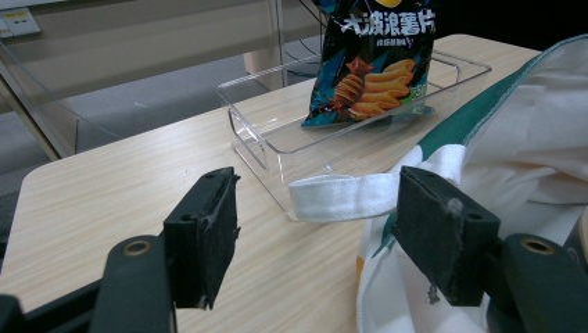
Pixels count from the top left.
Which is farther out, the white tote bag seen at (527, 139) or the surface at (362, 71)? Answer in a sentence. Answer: The surface at (362, 71), it's more distant.
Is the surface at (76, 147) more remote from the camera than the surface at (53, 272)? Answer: yes
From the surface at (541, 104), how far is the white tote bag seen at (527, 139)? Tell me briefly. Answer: Straight line: 28 mm.
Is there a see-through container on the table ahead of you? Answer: Yes, a clear plastic one.
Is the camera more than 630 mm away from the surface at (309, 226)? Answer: no
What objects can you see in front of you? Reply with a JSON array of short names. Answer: ["bag of chips", "clear plastic tray", "white and green fabric bag", "wooden table", "black gripper fingers"]
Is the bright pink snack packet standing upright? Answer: It's upright, but mostly black, not pink.
